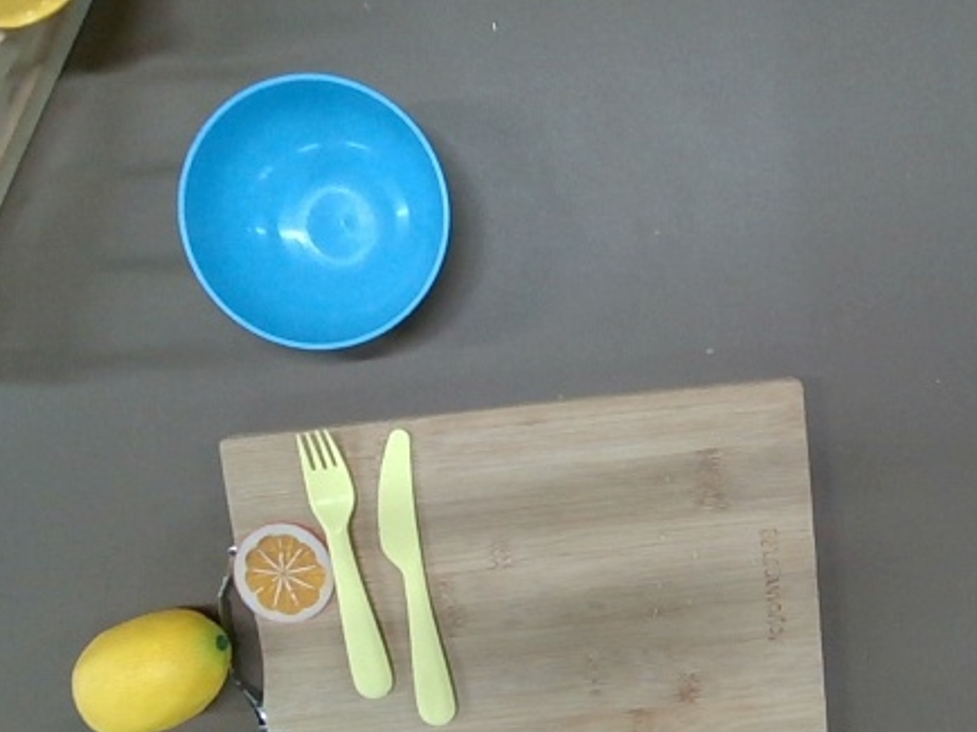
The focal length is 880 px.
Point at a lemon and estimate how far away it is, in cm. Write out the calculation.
Position in the image: (147, 674)
Endpoints: (134, 621), (170, 727)
Span in the image = sqrt((170 - 134)^2 + (727 - 621)^2) = 112 px
Real span ≈ 6.1 cm
Distance = focal length * real span / span in the image = 880 * 6.1 / 112 = 47.9 cm
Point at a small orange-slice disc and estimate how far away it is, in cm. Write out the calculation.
Position in the image: (282, 561)
Endpoints: (232, 573), (332, 573)
Span in the image = 332 - 232 = 100 px
Real span ≈ 5.7 cm
Distance = focal length * real span / span in the image = 880 * 5.7 / 100 = 50.2 cm
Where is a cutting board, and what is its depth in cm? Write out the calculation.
Position in the image: (617, 543)
Endpoints: (260, 631), (813, 576)
Span in the image = sqrt((813 - 260)^2 + (631 - 576)^2) = 556 px
Real span ≈ 32.0 cm
Distance = focal length * real span / span in the image = 880 * 32.0 / 556 = 50.6 cm
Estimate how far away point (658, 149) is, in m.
0.485
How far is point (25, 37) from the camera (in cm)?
43.8
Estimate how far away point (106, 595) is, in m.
0.509
